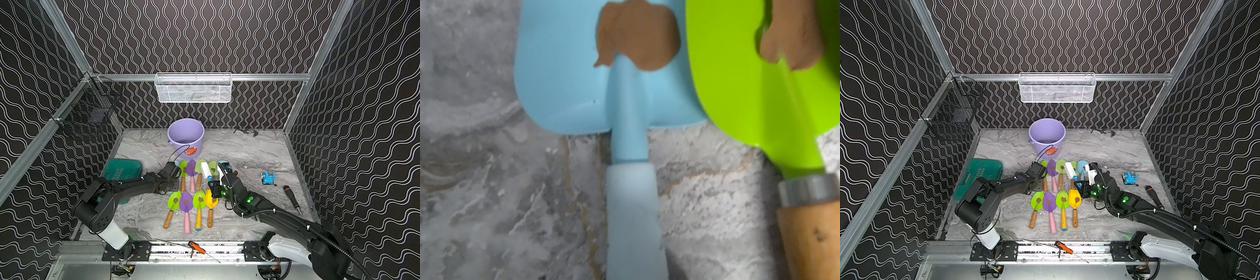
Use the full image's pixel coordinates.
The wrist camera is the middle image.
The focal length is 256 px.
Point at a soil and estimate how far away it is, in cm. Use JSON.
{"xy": [638, 35], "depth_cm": 9.3}
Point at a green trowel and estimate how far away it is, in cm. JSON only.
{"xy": [761, 77], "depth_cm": 8.8}
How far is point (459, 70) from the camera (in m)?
0.101
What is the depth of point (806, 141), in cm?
8.3
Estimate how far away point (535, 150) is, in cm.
9.9
